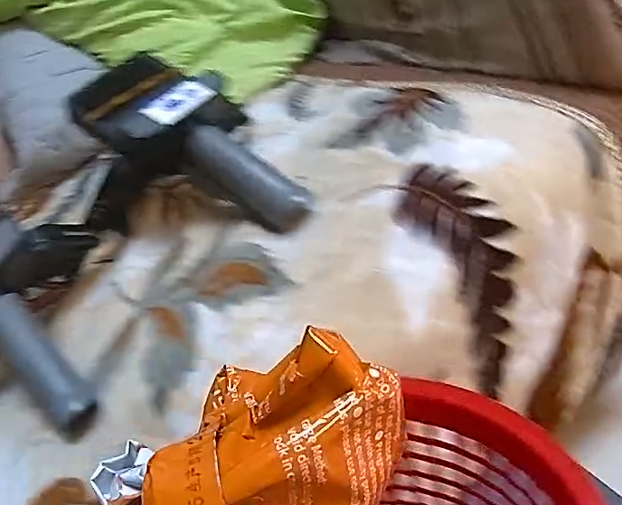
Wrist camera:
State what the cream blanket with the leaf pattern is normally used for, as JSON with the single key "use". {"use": "keeping warm"}
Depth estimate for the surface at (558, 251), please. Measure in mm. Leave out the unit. 334
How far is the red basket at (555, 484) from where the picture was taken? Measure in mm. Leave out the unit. 168
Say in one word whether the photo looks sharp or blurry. Blurry
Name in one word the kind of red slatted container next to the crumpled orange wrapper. Basket
